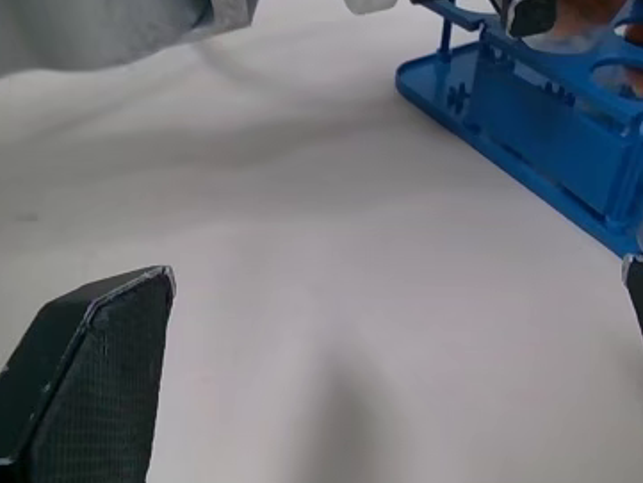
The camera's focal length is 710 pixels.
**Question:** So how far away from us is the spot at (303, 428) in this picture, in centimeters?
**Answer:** 16.8 cm or so.

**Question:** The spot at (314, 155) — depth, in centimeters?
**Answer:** 25.5 cm from the camera.

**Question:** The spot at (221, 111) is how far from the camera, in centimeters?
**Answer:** It's 27.6 cm away.

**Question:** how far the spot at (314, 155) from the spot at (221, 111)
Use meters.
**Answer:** approx 0.046 m

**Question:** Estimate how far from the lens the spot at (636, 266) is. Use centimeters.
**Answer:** 9.6 cm from the camera.

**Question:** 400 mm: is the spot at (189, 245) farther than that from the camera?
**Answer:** no

